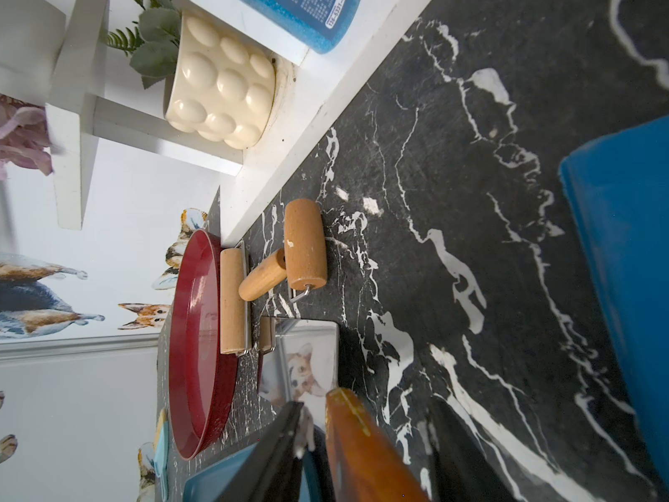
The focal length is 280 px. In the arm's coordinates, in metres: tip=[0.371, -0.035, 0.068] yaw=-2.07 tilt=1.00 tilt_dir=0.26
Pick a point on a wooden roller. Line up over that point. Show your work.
Wooden roller: pixel (302, 244)
Going straight down, the gripper lands at: (367, 414)
Offset right in the picture ≈ -0.094 m
Offset up in the picture ≈ 0.075 m
Picture right, in the arm's axes = (cos(yaw), sin(yaw)) = (cos(-2.07), sin(-2.07)) = (-0.479, -0.878)
Picture up, in the arm's axes = (-sin(yaw), cos(yaw)) = (0.878, -0.479)
Move = offset right · picture right + offset up · picture up = -0.094 · (-0.479, -0.878) + 0.075 · (0.878, -0.479) = (0.111, 0.047) m
Goal = tip + move = (0.371, -0.035) + (0.111, 0.047) = (0.482, 0.012) m
Distance to move = √(0.111² + 0.047²) = 0.121 m
Lined up before the move (within 0.02 m)? 0.121 ≥ 0.02, so no
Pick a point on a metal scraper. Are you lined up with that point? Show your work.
Metal scraper: pixel (306, 361)
Going straight down, the gripper lands at: (367, 414)
Offset right in the picture ≈ -0.109 m
Offset up in the picture ≈ 0.000 m
Picture right, in the arm's axes = (cos(yaw), sin(yaw)) = (cos(-2.07), sin(-2.07)) = (-0.479, -0.878)
Picture up, in the arm's axes = (-sin(yaw), cos(yaw)) = (0.878, -0.479)
Move = offset right · picture right + offset up · picture up = -0.109 · (-0.479, -0.878) + 0.000 · (0.878, -0.479) = (0.052, 0.096) m
Goal = tip + move = (0.371, -0.035) + (0.052, 0.096) = (0.423, 0.061) m
Distance to move = √(0.052² + 0.096²) = 0.109 m
Lined up (within 0.02 m)? 0.109 ≥ 0.02, so no
